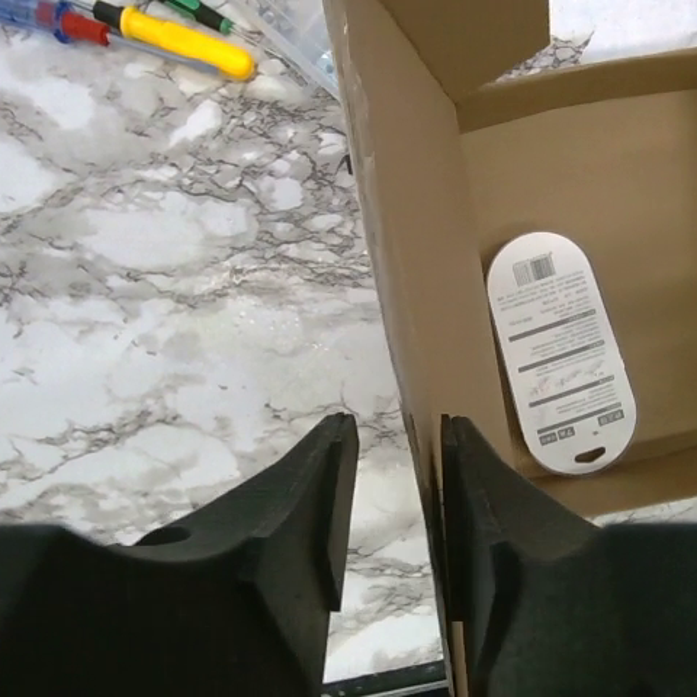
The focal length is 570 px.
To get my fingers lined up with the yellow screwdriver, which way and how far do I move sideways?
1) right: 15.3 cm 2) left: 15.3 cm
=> 2
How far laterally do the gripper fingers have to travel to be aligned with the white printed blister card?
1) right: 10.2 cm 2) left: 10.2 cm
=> 1
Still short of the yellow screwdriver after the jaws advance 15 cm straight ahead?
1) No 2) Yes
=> 2
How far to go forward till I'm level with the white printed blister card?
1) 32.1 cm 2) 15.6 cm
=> 2
